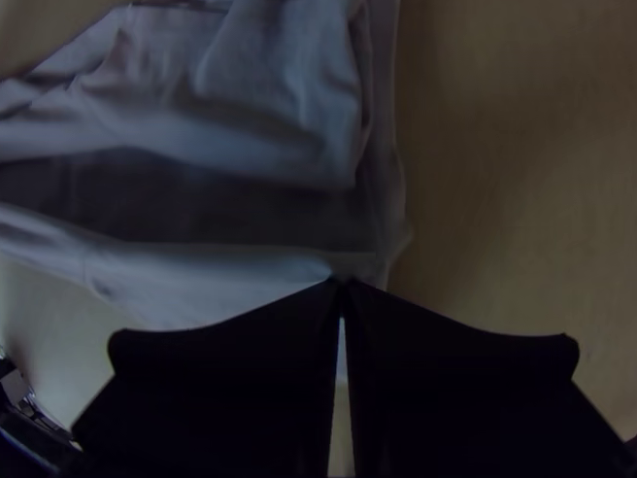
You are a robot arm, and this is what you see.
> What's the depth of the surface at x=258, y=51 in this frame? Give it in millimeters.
The camera is 149 millimeters from the surface at x=258, y=51.
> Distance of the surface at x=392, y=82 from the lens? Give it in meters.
Somewhere near 0.158 meters.
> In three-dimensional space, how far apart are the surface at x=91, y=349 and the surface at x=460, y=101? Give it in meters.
About 0.394 meters, straight-line.
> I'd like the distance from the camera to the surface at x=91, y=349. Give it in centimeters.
Roughly 28.0 centimeters.
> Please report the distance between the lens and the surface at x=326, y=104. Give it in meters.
That's 0.148 meters.
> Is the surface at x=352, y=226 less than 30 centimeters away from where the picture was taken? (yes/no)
Yes
